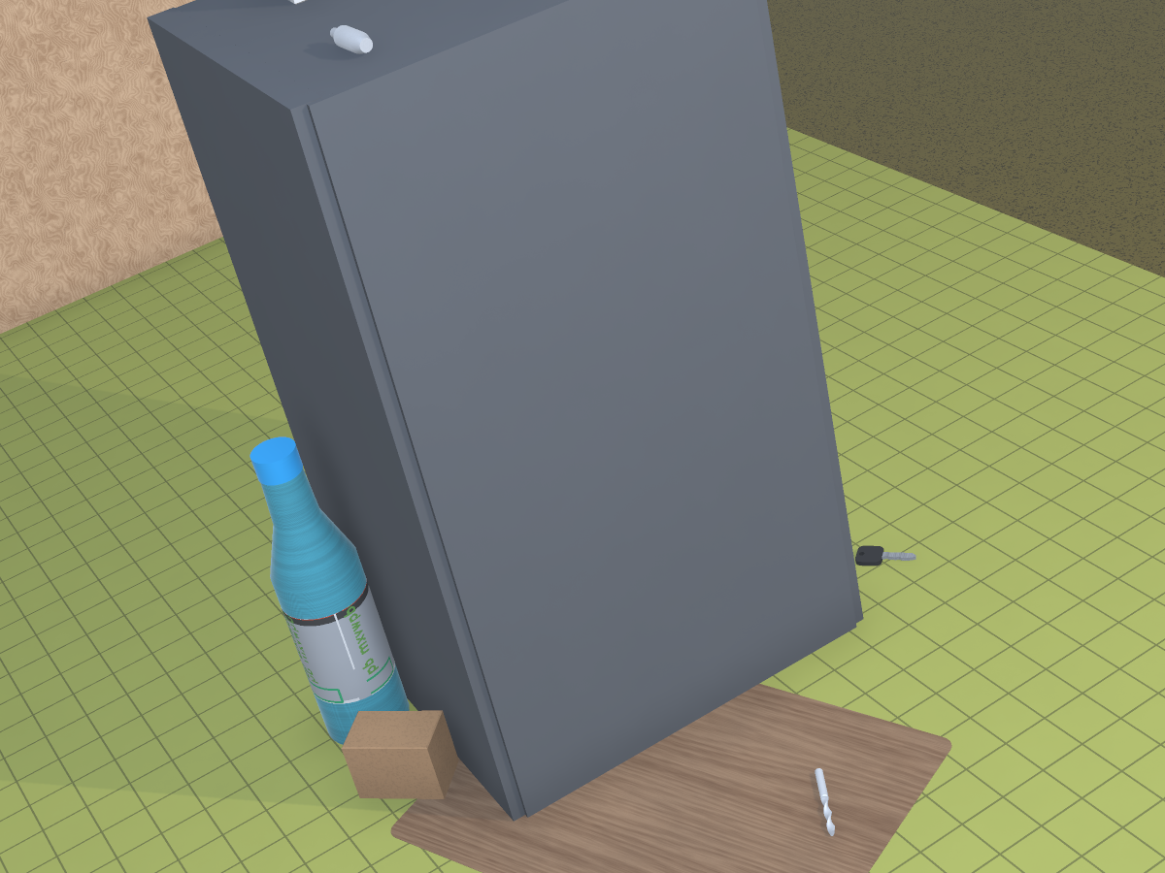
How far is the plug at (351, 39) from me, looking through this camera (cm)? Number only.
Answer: 94.8
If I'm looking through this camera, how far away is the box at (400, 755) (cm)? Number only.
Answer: 118.8
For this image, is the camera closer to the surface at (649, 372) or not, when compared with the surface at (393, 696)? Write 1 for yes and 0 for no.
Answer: 1
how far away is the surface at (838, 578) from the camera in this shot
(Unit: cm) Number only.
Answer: 123.5
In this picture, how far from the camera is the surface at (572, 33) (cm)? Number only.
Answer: 96.8
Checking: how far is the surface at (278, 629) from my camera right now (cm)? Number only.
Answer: 140.0
